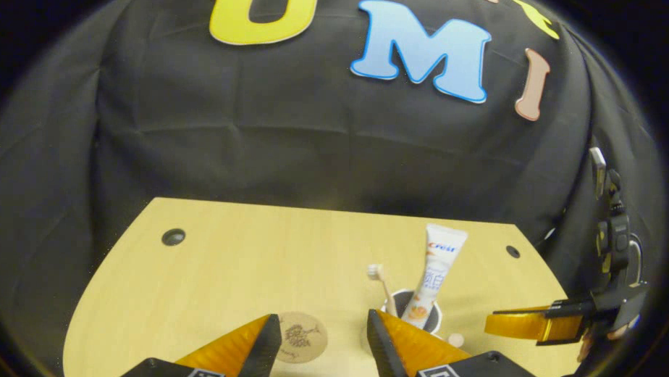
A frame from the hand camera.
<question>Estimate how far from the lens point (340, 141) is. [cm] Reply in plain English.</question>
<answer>Approximately 54.3 centimetres.</answer>
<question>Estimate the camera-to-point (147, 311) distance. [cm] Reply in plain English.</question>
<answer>Maybe 20.9 centimetres.</answer>
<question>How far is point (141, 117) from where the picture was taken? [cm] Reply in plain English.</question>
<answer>About 43.1 centimetres from the camera.</answer>
